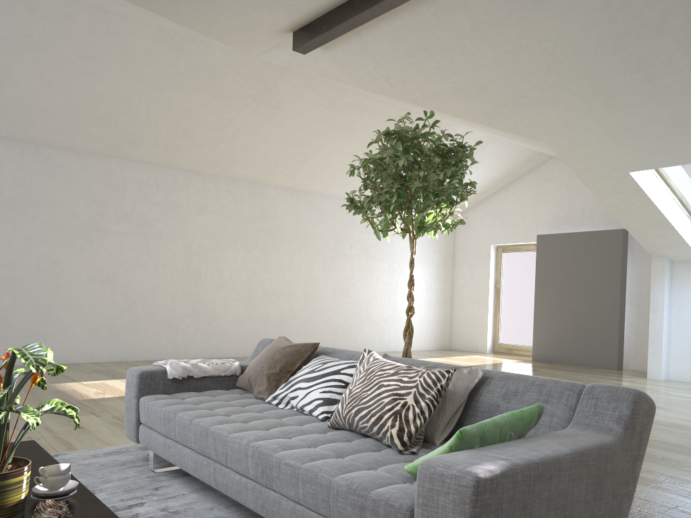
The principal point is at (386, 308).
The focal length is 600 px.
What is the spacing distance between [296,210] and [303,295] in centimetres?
143

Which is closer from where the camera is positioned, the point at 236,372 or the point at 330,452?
the point at 330,452

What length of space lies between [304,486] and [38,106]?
6.81 metres

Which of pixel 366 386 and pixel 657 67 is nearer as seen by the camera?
pixel 366 386

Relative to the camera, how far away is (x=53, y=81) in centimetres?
655

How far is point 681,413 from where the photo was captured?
5663mm

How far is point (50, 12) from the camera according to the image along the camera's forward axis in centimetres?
570

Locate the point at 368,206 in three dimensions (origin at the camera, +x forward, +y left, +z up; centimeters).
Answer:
(368, 11, 63)

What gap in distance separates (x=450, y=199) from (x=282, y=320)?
6927 mm

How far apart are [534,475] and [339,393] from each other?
1328mm

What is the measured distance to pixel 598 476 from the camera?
1823mm

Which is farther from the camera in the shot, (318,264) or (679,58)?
(318,264)

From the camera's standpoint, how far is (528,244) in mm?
11426

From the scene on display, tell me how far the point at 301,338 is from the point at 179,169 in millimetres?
3322

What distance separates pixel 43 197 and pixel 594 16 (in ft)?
21.9

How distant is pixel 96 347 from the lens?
8.02 metres

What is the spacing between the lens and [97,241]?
7.99 metres

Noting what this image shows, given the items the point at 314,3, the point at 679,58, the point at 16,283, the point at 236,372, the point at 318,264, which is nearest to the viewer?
the point at 236,372

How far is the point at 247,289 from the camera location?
9.47 metres

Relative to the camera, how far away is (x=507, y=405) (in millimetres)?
2307

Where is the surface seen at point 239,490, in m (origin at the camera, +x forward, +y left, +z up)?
(2.32, 0.57, -0.71)

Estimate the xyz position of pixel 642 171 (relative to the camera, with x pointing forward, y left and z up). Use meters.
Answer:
(6.87, -2.93, 1.57)

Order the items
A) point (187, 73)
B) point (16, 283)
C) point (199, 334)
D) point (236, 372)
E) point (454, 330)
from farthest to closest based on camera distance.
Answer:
point (454, 330) > point (199, 334) > point (16, 283) > point (187, 73) > point (236, 372)
